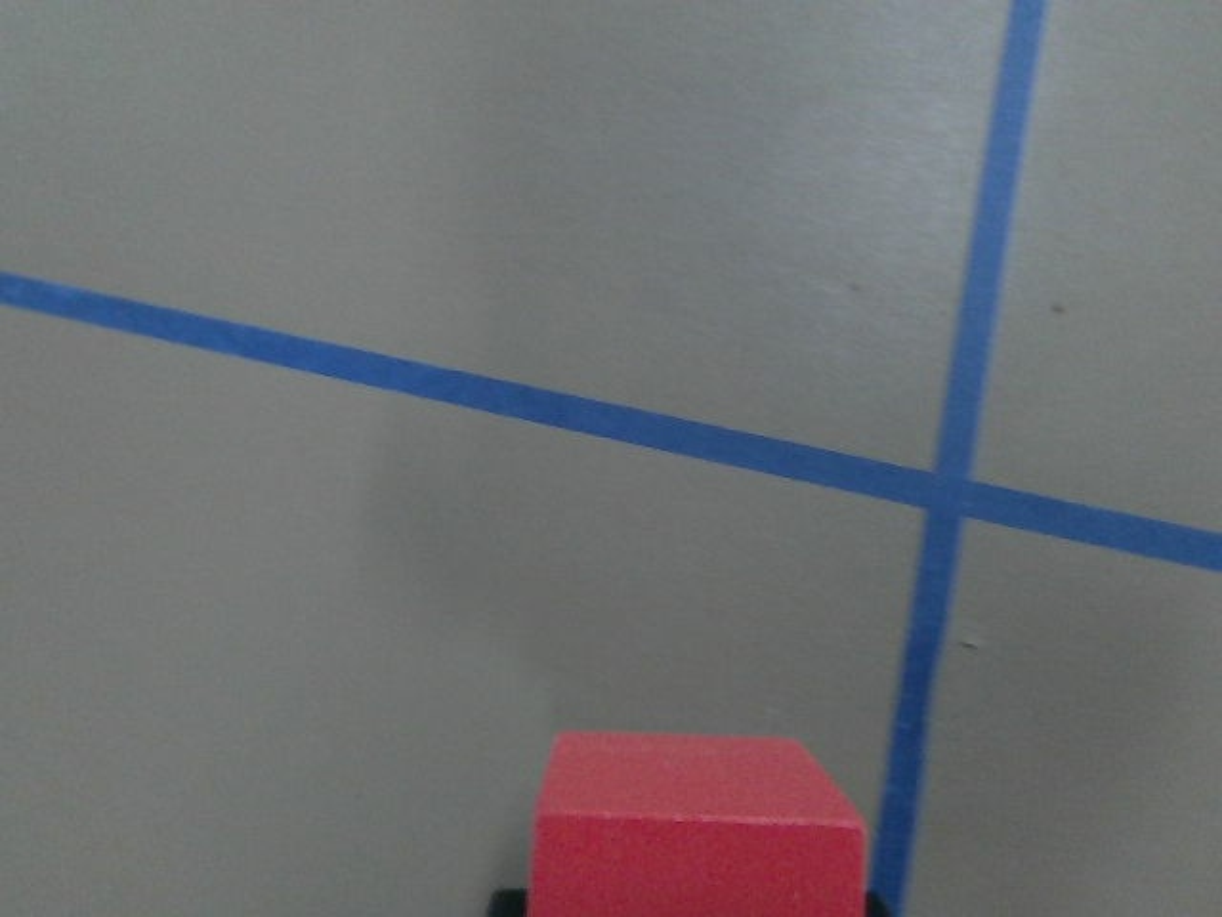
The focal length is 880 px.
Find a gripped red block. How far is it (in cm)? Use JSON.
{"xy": [655, 826], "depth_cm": 13.4}
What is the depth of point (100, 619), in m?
0.260
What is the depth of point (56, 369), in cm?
27.2
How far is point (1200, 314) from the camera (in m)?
0.238
